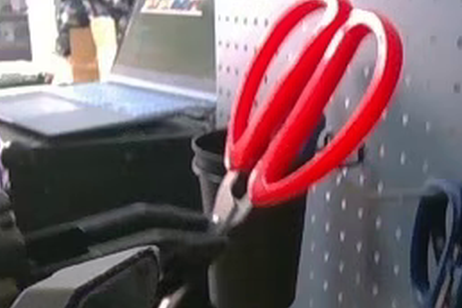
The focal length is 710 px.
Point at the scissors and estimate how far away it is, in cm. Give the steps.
Position in the image: (267, 136)
Edge pixels: (255, 207), (358, 10)
Size in pixels = sqrt((358 - 255)^2 + (207 - 10)^2) = 222 px
Physical size: about 8.6 cm
Distance from the camera = focal length * physical size / size in pixels = 710 * 8.6 / 222 = 27.5 cm
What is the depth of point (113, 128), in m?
0.90
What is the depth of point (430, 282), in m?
0.36
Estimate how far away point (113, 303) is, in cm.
8.7
